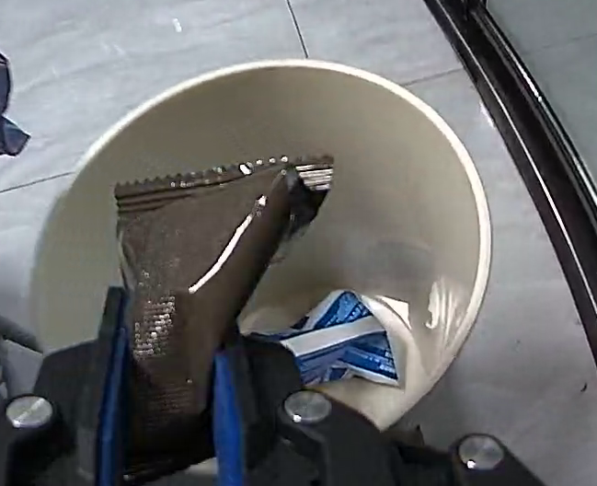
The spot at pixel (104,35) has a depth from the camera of 1.121 metres.
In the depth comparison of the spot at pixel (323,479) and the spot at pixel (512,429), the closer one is the spot at pixel (323,479).
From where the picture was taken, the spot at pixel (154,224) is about 0.117 metres away.
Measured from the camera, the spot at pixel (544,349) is 0.643 metres away.
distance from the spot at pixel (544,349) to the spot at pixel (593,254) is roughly 0.135 metres
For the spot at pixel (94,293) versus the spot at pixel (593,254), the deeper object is the spot at pixel (593,254).
